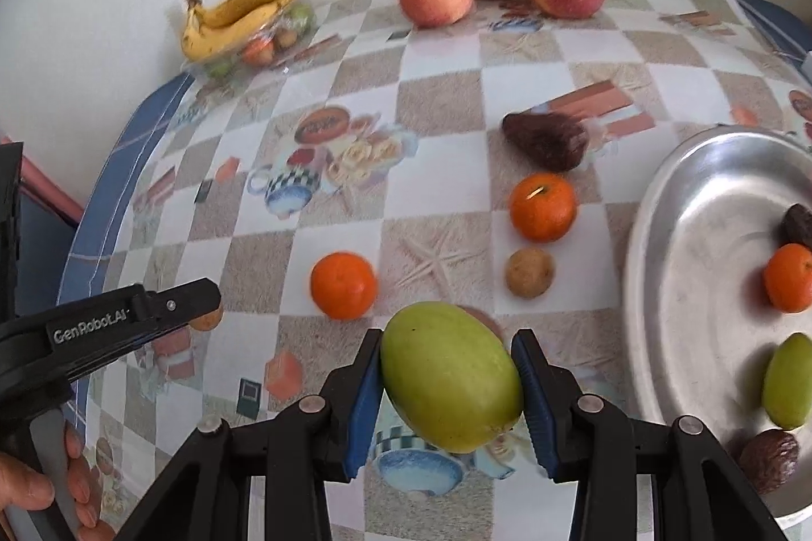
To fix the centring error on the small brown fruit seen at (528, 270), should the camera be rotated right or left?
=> right
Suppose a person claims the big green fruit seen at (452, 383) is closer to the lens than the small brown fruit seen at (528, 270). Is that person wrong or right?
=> right
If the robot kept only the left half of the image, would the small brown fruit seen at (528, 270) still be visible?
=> no
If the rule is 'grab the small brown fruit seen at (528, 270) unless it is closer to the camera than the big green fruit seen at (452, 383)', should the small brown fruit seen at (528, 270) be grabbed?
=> yes
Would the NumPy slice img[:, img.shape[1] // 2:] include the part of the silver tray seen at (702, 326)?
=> yes
